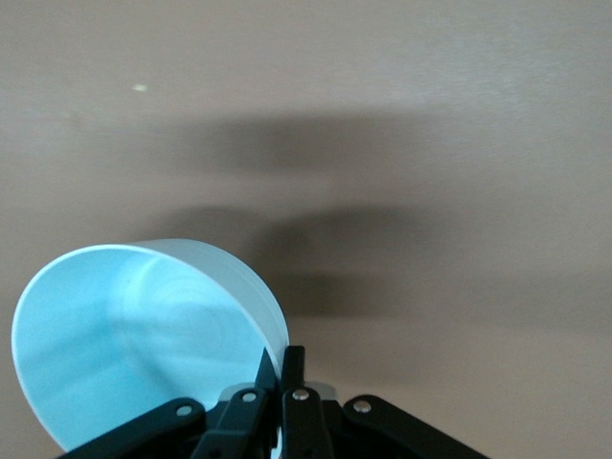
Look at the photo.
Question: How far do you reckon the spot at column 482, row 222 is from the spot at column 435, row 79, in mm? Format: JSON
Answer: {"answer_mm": 80}

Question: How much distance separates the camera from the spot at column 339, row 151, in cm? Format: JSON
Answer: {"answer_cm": 20.7}

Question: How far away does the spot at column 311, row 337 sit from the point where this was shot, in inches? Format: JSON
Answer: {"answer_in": 9.4}

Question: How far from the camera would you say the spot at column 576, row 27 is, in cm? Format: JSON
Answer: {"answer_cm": 17.1}

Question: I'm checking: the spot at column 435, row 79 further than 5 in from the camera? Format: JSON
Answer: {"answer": true}

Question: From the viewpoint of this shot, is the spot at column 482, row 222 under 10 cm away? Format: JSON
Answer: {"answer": false}

